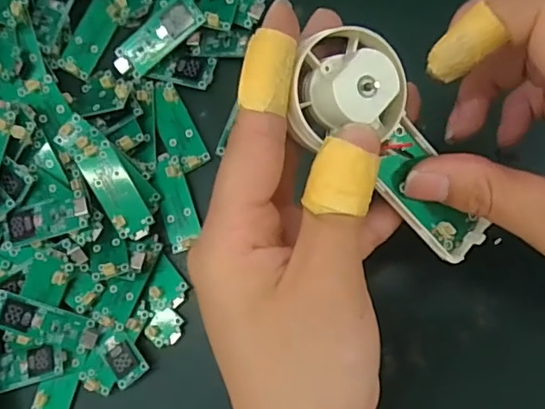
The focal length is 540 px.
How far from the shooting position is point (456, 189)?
178mm

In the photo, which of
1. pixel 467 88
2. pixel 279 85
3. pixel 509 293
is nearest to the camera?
pixel 279 85

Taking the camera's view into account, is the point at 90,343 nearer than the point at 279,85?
No

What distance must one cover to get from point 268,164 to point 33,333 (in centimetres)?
17.4

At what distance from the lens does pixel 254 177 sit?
159mm

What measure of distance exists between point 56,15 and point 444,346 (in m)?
0.26

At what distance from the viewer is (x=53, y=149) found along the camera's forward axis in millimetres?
273

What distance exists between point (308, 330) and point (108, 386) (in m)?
0.16

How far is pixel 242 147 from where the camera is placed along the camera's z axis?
158mm

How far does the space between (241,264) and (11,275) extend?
160 mm

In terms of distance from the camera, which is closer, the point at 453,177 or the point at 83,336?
the point at 453,177

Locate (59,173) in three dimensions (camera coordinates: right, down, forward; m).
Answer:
(-0.106, -0.015, 0.272)

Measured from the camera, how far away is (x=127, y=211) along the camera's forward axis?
0.27 metres

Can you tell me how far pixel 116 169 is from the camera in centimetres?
26.9

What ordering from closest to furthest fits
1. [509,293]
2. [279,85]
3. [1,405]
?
[279,85] → [509,293] → [1,405]

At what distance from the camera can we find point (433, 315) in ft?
0.82

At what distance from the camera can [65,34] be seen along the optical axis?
0.991 ft

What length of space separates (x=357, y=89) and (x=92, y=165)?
0.16m

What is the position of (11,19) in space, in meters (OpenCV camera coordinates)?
(-0.132, -0.094, 0.282)

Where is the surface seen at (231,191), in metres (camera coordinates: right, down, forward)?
(-0.012, -0.004, 0.158)

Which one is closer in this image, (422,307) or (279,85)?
(279,85)

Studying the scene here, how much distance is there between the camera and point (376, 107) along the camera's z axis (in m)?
0.16

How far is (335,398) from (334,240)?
0.04 metres
